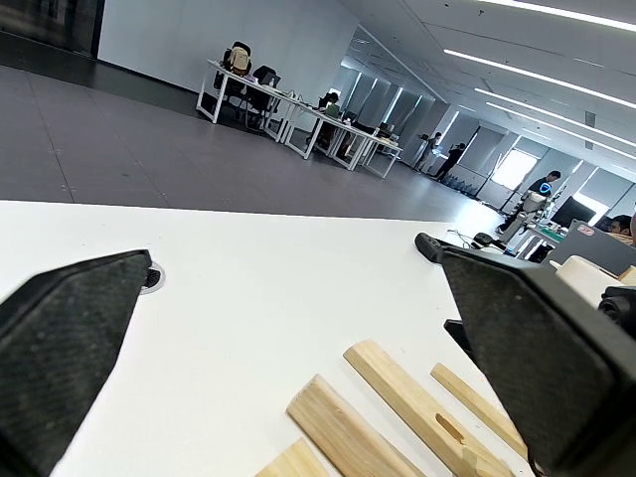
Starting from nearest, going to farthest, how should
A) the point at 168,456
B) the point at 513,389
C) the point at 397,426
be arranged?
the point at 513,389 → the point at 168,456 → the point at 397,426

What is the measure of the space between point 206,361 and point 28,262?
0.189m

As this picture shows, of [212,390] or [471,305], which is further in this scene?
[212,390]

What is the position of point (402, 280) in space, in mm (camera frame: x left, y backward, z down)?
(-190, -631, 67)

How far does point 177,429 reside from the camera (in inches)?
8.50

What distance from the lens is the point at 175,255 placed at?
0.379m

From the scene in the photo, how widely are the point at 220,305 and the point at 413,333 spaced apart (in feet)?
0.989

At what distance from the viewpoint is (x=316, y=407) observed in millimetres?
264

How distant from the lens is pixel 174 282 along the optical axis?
0.341 m

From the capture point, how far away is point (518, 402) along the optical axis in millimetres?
64

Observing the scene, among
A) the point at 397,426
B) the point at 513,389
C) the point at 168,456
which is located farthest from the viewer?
the point at 397,426

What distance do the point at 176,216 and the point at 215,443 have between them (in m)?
0.333

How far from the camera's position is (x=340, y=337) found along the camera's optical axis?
386 mm

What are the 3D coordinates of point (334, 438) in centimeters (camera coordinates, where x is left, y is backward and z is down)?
(-1.8, -24.7, 15.5)

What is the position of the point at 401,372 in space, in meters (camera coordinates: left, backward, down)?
(-0.104, -0.349, 0.143)

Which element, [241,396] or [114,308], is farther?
[241,396]

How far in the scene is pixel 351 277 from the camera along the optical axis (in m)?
0.541

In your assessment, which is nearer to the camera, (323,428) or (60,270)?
(60,270)

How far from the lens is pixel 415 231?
106.5 centimetres

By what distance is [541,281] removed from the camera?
61 millimetres

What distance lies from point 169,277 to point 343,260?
1.075ft

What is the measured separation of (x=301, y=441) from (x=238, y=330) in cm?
13.5

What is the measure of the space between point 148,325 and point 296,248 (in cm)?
29.9
